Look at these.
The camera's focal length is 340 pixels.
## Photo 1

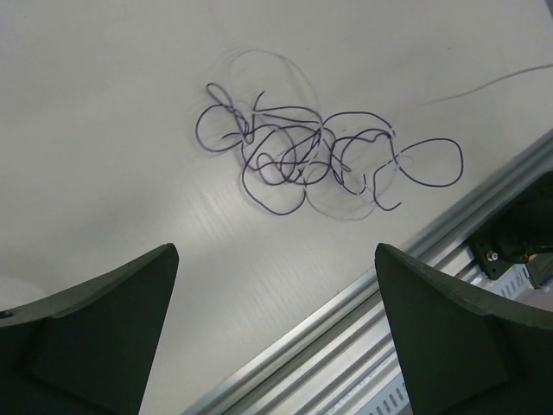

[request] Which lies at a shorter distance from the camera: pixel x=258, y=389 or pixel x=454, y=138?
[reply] pixel x=258, y=389
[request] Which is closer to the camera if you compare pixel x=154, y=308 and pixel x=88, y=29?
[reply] pixel x=154, y=308
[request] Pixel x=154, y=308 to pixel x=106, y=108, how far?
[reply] 26.2 cm
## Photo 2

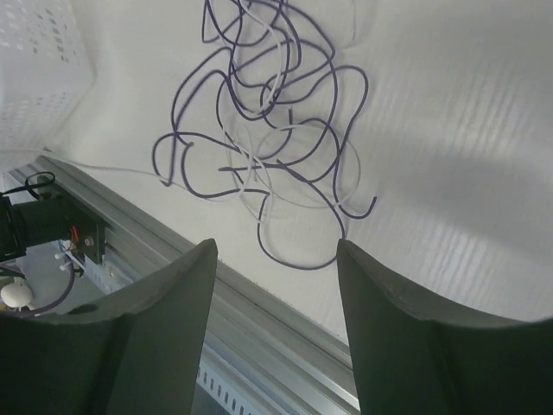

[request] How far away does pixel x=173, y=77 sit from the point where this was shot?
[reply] 30.7 cm
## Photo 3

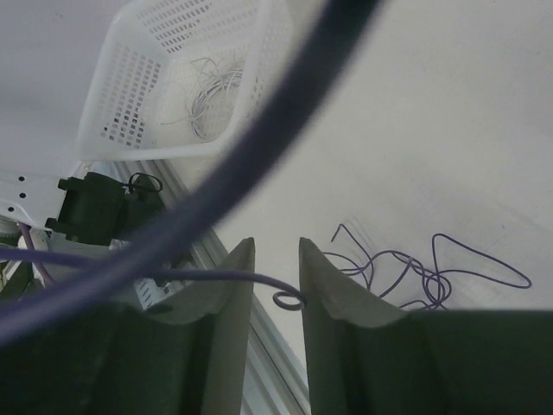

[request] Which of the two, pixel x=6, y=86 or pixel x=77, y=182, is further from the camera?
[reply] pixel x=6, y=86
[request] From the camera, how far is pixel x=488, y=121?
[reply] 30.2 cm
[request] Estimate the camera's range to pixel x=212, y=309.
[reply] 7.5 cm
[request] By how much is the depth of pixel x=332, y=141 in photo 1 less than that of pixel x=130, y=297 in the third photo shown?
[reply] 12.3 cm
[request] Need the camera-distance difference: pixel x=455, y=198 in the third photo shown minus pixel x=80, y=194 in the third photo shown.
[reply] -9.3 cm
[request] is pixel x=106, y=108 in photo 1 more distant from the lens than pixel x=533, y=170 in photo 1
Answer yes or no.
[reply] no
